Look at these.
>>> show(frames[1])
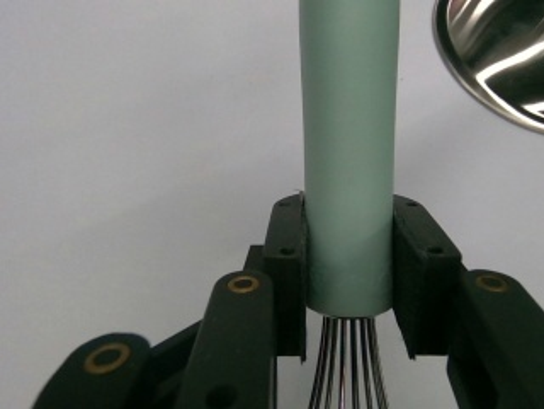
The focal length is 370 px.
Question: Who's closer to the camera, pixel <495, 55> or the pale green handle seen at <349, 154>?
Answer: the pale green handle seen at <349, 154>

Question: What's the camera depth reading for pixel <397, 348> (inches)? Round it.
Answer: 6 inches

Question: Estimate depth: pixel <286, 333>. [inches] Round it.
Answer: 3 inches

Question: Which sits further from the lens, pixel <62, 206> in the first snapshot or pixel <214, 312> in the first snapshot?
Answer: pixel <62, 206> in the first snapshot

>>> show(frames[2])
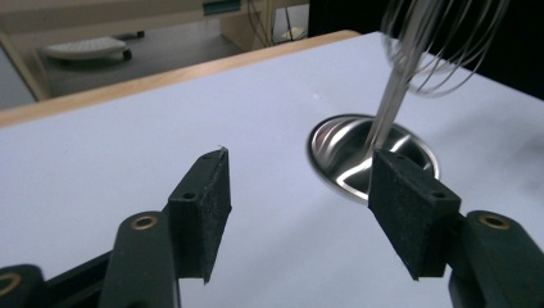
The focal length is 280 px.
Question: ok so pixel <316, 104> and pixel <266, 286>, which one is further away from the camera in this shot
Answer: pixel <316, 104>

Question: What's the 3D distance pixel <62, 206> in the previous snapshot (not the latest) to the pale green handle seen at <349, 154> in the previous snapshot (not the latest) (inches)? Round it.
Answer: 6 inches

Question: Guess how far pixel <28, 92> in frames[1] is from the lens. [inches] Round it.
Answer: 8 inches

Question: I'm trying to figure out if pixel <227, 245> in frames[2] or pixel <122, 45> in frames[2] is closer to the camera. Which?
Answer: pixel <227, 245> in frames[2]

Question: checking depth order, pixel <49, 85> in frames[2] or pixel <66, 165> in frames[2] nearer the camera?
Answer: pixel <66, 165> in frames[2]

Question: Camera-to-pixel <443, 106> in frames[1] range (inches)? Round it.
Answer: 8 inches

